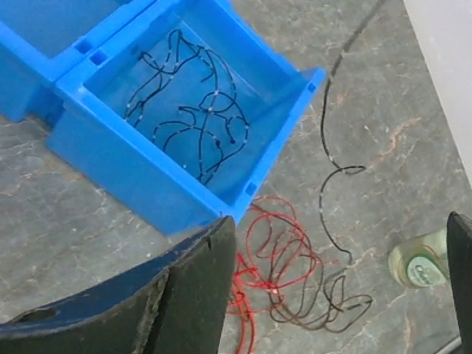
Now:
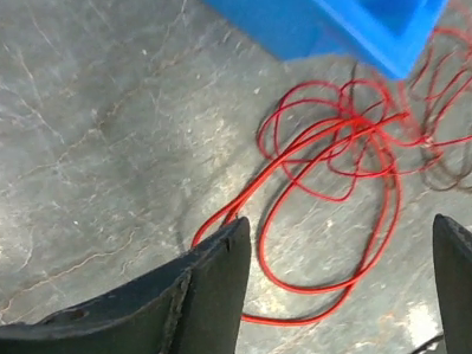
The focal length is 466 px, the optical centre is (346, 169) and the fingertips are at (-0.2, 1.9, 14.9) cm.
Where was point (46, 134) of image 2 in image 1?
out of view
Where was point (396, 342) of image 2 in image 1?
out of view
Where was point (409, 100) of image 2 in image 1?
[257, 260]
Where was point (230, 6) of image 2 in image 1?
[134, 202]
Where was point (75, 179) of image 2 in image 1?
[11, 313]
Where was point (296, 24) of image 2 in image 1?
[176, 211]
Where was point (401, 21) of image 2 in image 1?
[233, 199]
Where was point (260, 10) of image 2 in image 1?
[154, 203]
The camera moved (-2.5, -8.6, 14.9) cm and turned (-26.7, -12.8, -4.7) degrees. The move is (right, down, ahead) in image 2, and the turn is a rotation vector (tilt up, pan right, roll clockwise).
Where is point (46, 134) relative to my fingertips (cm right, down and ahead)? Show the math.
Match in image 1: out of view, so can't triangulate
Depth ≈ 21.8 cm
Right of the camera ≈ -14.2 cm
Down from the camera ≈ -1.7 cm
Offset = (right, down, depth) - fingertips = (-14.2, -1.7, 21.8) - (-0.2, 1.9, 14.9) = (-14.0, -3.6, 6.9) cm
Between the fingers? no
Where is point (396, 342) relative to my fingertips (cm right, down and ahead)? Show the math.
Match in image 1: out of view, so can't triangulate
Depth ≈ 34.1 cm
Right of the camera = (x - centre x) * depth / focal length = (396 - 346) * 34.1 / 466 = 3.7 cm
Down from the camera = (y - centre y) * depth / focal length = (342 - 169) * 34.1 / 466 = 12.7 cm
Offset = (right, down, depth) - fingertips = (3.7, 12.7, 34.1) - (-0.2, 1.9, 14.9) = (3.9, 10.8, 19.2) cm
Between the fingers? no
